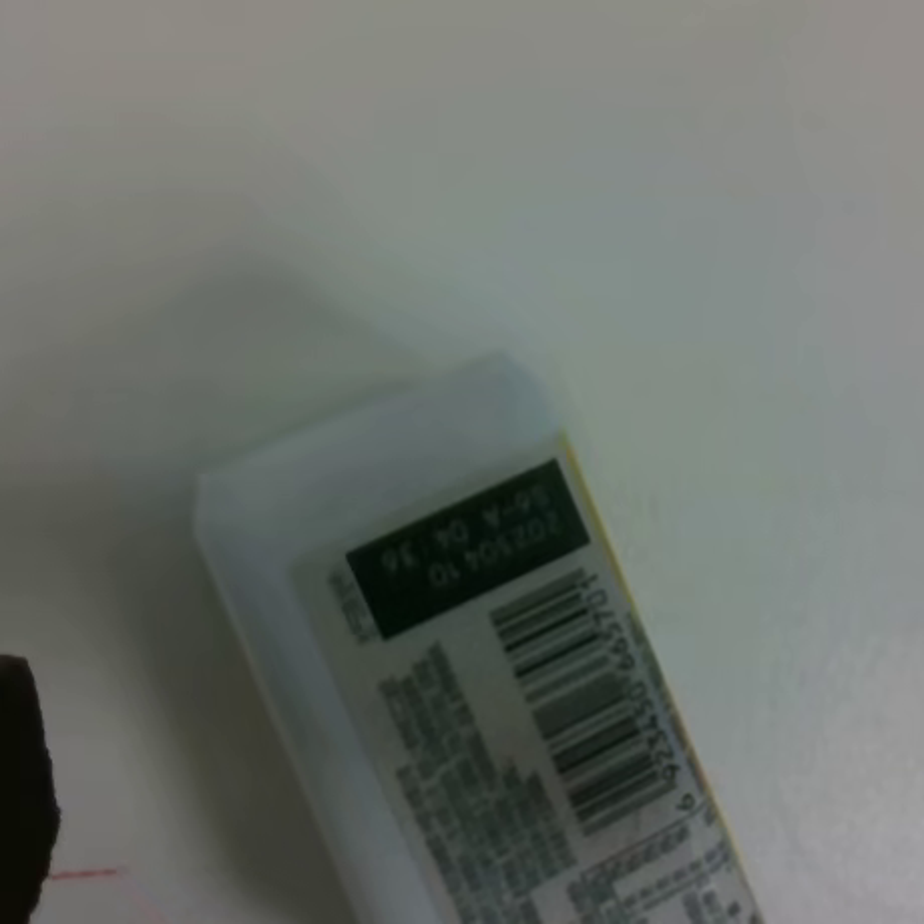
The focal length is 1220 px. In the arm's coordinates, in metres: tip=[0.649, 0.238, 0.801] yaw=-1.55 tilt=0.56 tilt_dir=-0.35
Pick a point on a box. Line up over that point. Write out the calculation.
Box: at (481, 722)
Where the gripper would land: (530, 721)
Gap right in the image ~ -0.005 m
Gap up in the image ~ 0.000 m
Image right, in the arm's axes = (cos(yaw), sin(yaw)) = (cos(-1.55), sin(-1.55)) = (0.021, -1.000)
Image up, in the arm's axes = (-sin(yaw), cos(yaw)) = (1.000, 0.021)
Move = gap right * image right + gap up * image up = -0.005 * (0.021, -1.000) + 0.000 * (1.000, 0.021) = (0.000, 0.005) m
Target = tip + move = (0.649, 0.238) + (0.000, 0.005) = (0.649, 0.243) m
Length of the move = sqrt(0.000**2 + 0.005**2) = 0.005 m
Lined up to begin with (within 0.02 m)? 0.005 < 0.02, so yes
